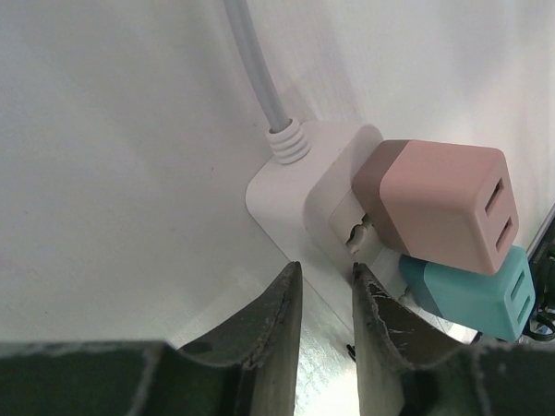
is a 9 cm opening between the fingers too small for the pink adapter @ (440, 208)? No.
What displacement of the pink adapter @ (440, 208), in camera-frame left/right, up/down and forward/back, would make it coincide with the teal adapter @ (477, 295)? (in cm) Right 2 cm, down 3 cm and forward 3 cm.
